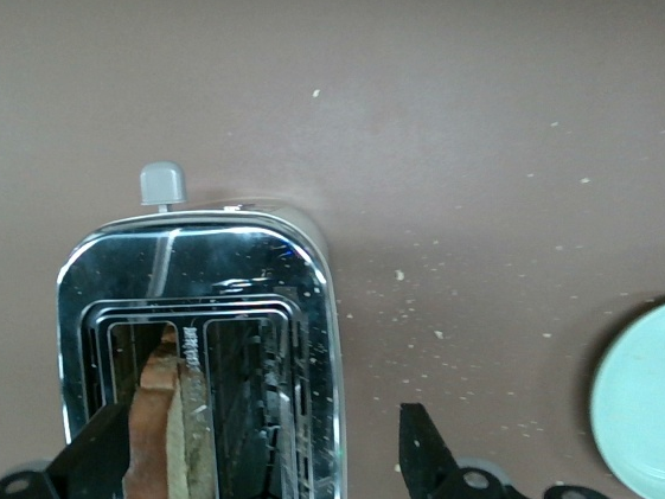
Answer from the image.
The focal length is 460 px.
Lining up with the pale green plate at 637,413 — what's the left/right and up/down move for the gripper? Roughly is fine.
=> right 319 millimeters; down 116 millimeters
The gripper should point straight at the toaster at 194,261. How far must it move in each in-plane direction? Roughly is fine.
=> left 40 millimeters; up 45 millimeters
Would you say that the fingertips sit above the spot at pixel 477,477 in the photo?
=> yes
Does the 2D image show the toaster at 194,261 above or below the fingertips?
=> above
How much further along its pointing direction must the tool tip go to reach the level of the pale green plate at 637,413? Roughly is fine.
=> ~238 millimeters
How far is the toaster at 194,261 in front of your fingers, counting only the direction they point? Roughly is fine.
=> ~72 millimeters
